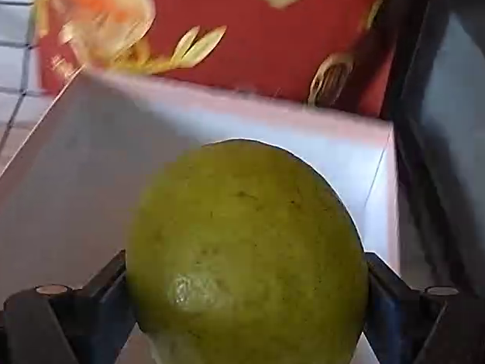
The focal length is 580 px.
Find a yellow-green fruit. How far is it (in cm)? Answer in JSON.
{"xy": [245, 252], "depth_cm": 10.6}
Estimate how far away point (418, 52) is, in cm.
39.0
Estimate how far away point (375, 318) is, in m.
0.11
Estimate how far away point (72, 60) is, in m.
0.39
